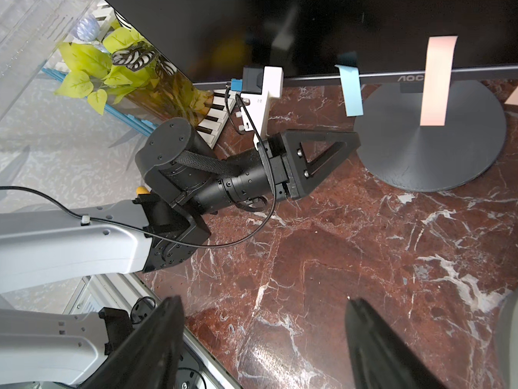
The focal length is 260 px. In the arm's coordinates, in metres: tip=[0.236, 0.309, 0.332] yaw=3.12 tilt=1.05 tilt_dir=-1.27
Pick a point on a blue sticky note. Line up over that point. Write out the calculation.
Blue sticky note: pixel (348, 72)
Spot straight below the gripper: (381, 312)
Error right in the picture ≈ 0.033 m, after correcting for the viewing angle (in raw pixels, the point is left of the landing spot)
Error up in the picture ≈ 0.212 m
Picture right, in the arm's axes = (cos(yaw), sin(yaw)) = (cos(3.12), sin(3.12)) = (-1.000, 0.022)
Picture up, in the arm's axes = (-sin(yaw), cos(yaw)) = (-0.022, -1.000)
Move = error right × picture right + error up × picture up = 0.033 × (-1.000, 0.022) + 0.212 × (-0.022, -1.000) = (-0.038, -0.211) m
New position = tip + move = (0.236, 0.309) + (-0.038, -0.211) = (0.198, 0.098) m
Length of the move = √((-0.038)² + (-0.211)²) = 0.214 m
Lined up to begin with (within 0.02 m)? 0.214 ≥ 0.02, so no
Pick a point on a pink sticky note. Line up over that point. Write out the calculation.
Pink sticky note: pixel (440, 48)
Spot straight below the gripper: (381, 312)
Error right in the picture ≈ 0.110 m
Error up in the picture ≈ 0.183 m
Picture right, in the arm's axes = (cos(yaw), sin(yaw)) = (cos(3.12), sin(3.12)) = (-1.000, 0.022)
Picture up, in the arm's axes = (-sin(yaw), cos(yaw)) = (-0.022, -1.000)
Move = error right × picture right + error up × picture up = 0.110 × (-1.000, 0.022) + 0.183 × (-0.022, -1.000) = (-0.114, -0.181) m
New position = tip + move = (0.236, 0.309) + (-0.114, -0.181) = (0.122, 0.128) m
Length of the move = √((-0.114)² + (-0.181)²) = 0.214 m
Lined up to begin with (within 0.02 m)? 0.214 ≥ 0.02, so no
